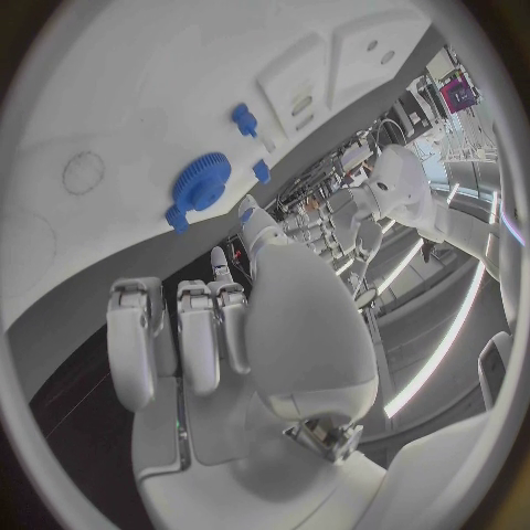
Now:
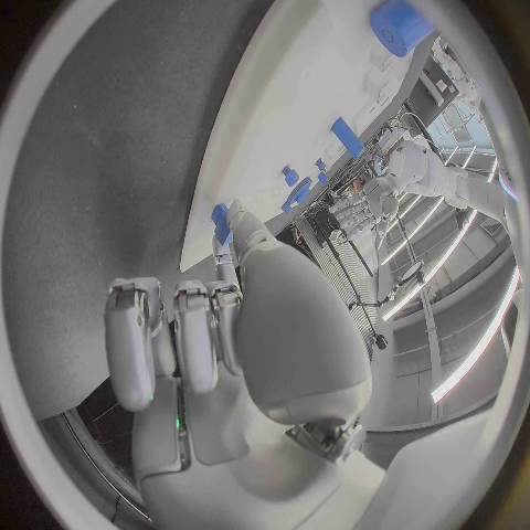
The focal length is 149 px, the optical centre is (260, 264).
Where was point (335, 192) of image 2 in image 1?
[285, 206]
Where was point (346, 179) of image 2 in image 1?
[300, 192]
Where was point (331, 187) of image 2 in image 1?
[282, 198]
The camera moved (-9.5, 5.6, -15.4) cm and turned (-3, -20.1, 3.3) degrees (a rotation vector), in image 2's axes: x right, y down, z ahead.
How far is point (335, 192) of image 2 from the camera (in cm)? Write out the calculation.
Same point in image 1: (285, 206)
Lens distortion: too large to triangulate
Depth ≈ 72.6 cm
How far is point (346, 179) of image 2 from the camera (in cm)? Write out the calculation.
Same point in image 1: (300, 192)
Lens distortion: too large to triangulate
Depth ≈ 64.5 cm
